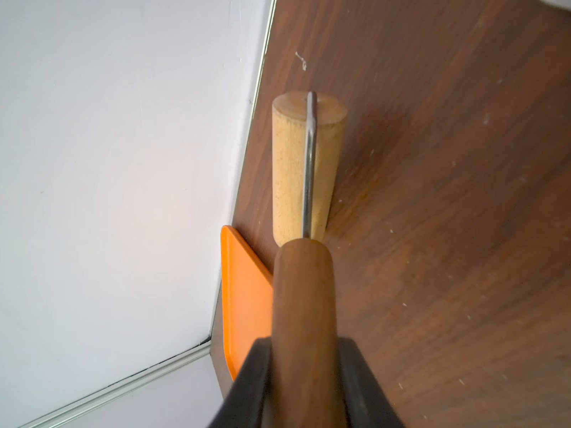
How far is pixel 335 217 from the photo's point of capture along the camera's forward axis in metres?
0.17

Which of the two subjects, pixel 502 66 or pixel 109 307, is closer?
pixel 502 66

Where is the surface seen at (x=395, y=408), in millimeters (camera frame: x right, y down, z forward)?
(69, 113, 148)

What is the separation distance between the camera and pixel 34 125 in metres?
0.22

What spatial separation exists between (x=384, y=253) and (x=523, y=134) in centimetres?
7.8

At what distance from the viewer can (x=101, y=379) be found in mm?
628

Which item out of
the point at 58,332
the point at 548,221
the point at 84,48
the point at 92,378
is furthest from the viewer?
the point at 92,378

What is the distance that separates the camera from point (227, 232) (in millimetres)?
362

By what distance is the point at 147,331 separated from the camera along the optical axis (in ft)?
1.86

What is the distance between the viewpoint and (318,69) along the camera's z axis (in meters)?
0.17

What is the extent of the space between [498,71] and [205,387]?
35.22 inches

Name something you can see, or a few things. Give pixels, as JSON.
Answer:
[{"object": "roller", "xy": [301, 167]}]

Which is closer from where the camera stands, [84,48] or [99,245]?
[84,48]

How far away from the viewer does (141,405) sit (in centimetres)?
66.7

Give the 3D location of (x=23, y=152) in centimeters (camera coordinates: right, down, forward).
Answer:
(-25.0, -5.5, 23.2)

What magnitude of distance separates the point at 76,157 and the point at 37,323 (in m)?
0.32

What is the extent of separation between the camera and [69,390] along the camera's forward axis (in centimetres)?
58.1

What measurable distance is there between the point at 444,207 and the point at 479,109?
0.129 ft
